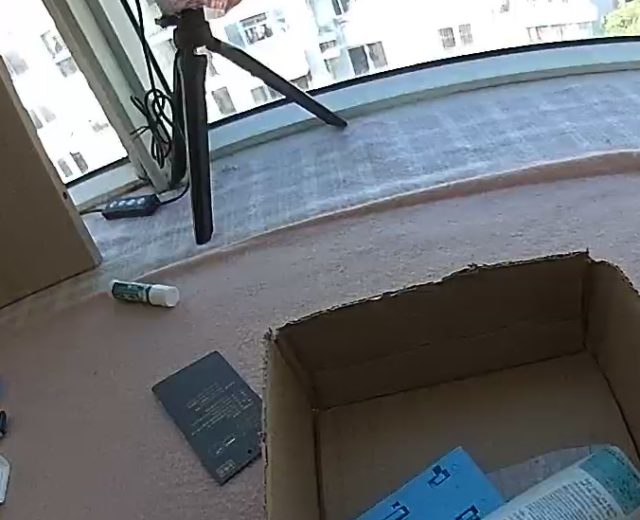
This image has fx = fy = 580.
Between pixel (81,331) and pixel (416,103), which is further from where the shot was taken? Pixel (416,103).
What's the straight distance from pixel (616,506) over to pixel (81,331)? Roughly 40.2 cm in a straight line.
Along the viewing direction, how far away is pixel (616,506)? About 19.9 cm.
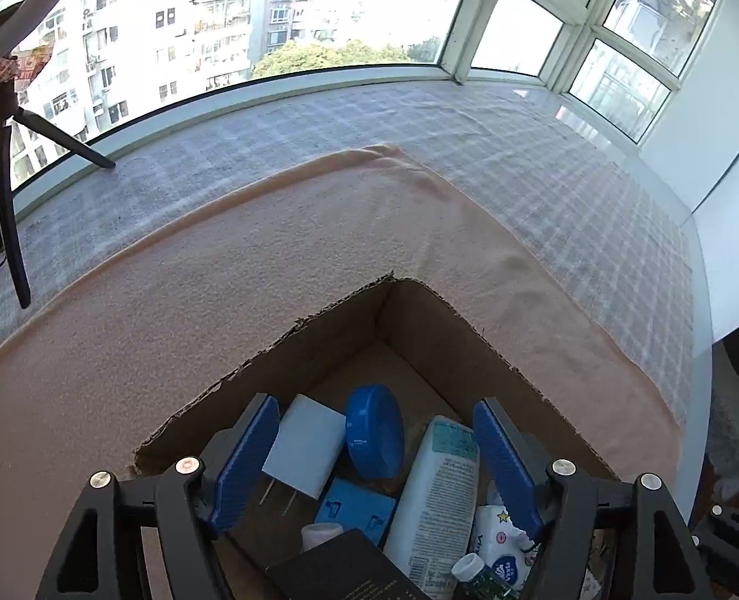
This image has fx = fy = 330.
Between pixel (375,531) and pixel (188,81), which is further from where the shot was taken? Pixel (188,81).
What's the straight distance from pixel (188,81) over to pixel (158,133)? Roughly 8.9 cm in a straight line.
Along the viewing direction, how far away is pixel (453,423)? About 17.8 cm.
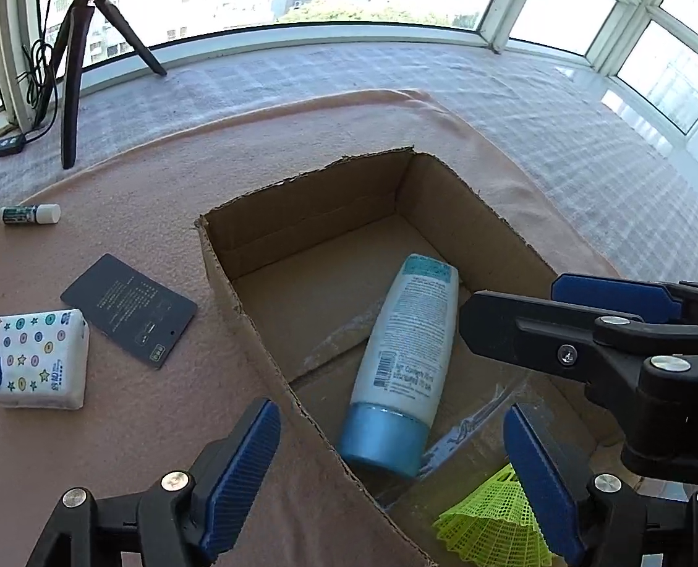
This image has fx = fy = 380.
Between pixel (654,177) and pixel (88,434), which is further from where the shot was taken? Pixel (654,177).
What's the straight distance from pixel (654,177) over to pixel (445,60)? Roughly 47.6 cm in a straight line.
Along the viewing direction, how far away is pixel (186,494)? About 6.9 cm.
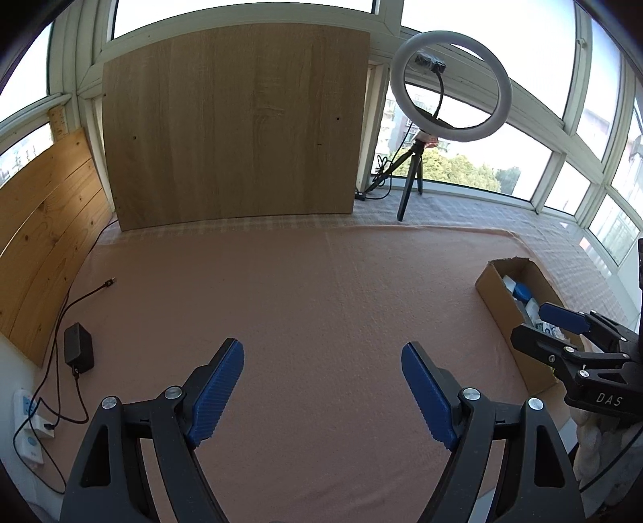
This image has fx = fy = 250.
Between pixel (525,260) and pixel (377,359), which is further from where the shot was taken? Pixel (525,260).
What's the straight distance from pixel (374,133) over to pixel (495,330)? Roughly 49.1 cm in a straight line.
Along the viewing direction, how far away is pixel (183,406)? About 6.5 cm.
